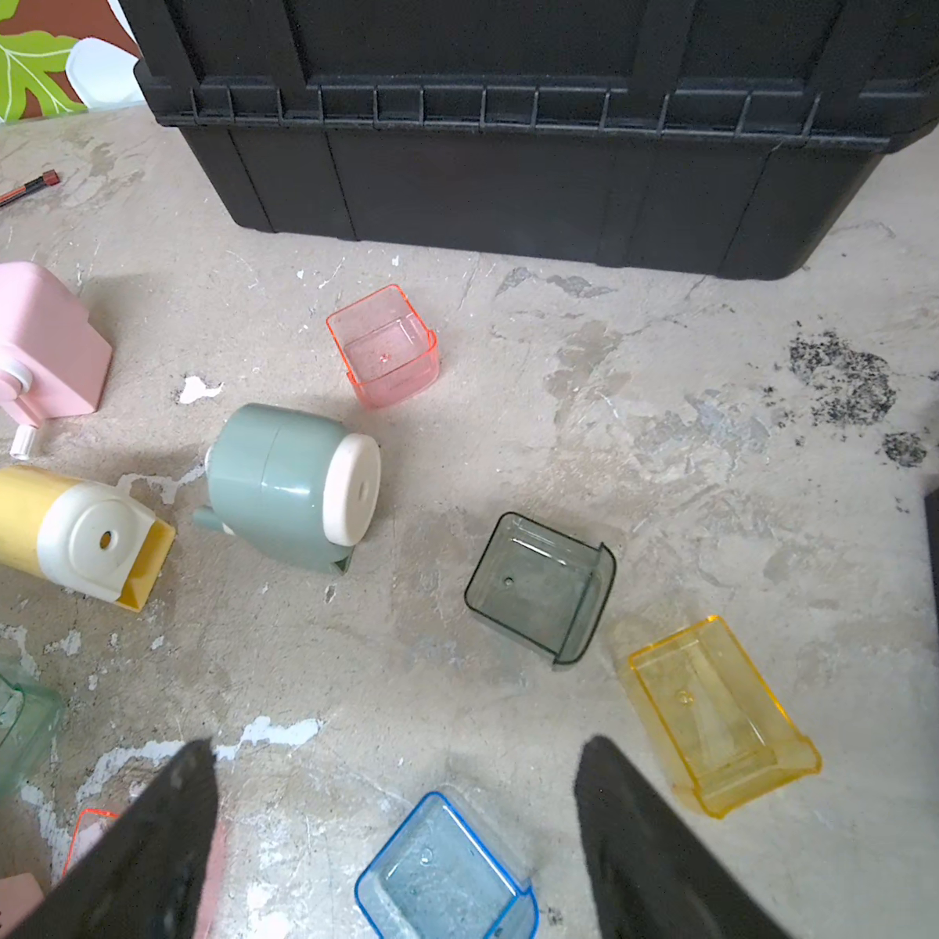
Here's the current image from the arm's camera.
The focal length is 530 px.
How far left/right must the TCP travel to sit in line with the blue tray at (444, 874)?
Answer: 2 centimeters right
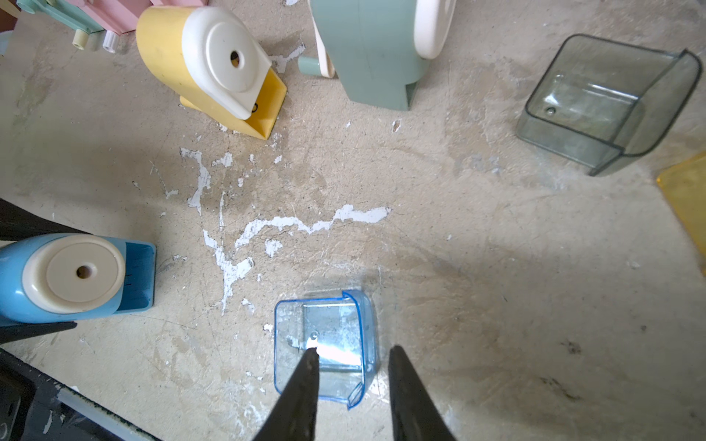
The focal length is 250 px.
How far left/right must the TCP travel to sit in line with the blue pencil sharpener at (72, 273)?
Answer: 18 centimeters left
